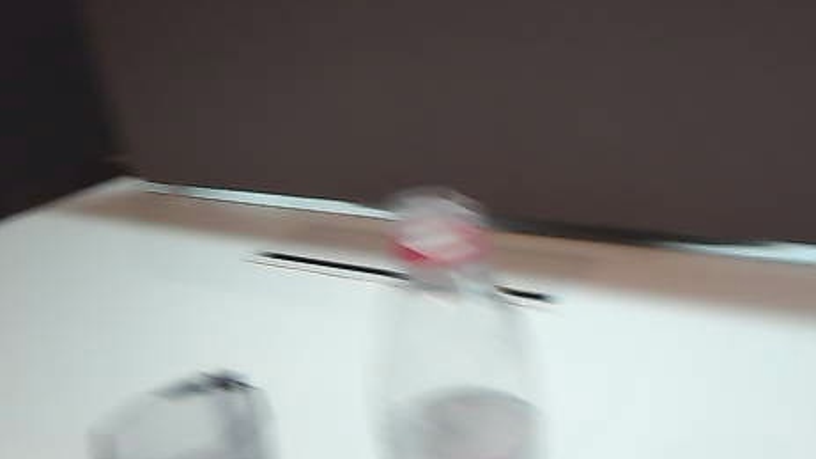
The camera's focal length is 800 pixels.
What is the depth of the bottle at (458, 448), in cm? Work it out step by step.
True span ~ 5.8 cm
Edge pixels: (384, 454), (538, 443)
Apparent span = sqrt((538 - 384)**2 + (454 - 443)**2) = 154 px
Depth = focal length * true span / apparent span = 800 * 5.8 / 154 = 30.1 cm
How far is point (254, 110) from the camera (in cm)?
98.0
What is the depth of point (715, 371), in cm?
56.2
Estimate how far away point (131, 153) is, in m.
1.176
